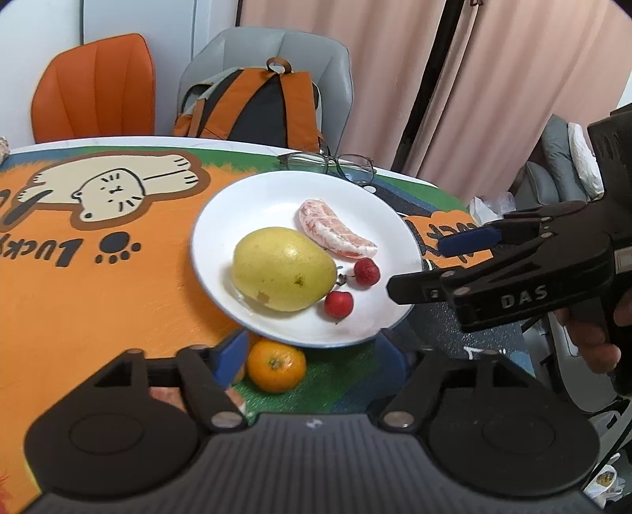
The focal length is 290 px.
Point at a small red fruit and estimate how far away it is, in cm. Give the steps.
Location: (339, 302)
Edges: (324, 304), (353, 304)
Apparent span = 353 − 324 = 29 px
Actual span ≈ 2.3 cm
Distance from the camera = focal length × actual span ÷ apparent span = 290 × 2.3 ÷ 29 = 23.0 cm
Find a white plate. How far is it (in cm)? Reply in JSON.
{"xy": [268, 199], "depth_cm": 30.1}
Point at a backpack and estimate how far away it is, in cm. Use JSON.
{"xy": [262, 106], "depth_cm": 59.2}
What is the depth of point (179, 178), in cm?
34.1
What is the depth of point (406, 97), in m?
1.261
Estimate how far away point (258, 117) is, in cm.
58.8
